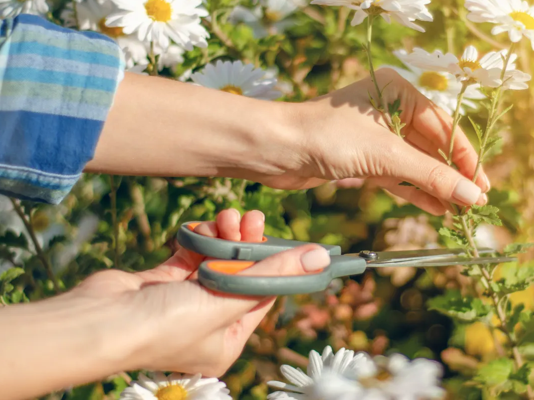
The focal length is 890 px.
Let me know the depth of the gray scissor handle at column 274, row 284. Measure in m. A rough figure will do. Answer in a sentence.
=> The gray scissor handle at column 274, row 284 sits about 0.50 m away.
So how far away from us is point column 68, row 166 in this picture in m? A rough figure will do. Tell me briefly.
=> Close to 0.59 m.
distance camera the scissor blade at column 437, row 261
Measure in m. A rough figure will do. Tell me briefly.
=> Close to 0.59 m.
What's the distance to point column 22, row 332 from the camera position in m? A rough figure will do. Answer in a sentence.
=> That's 0.46 m.
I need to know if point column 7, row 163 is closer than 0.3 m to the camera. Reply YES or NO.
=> NO
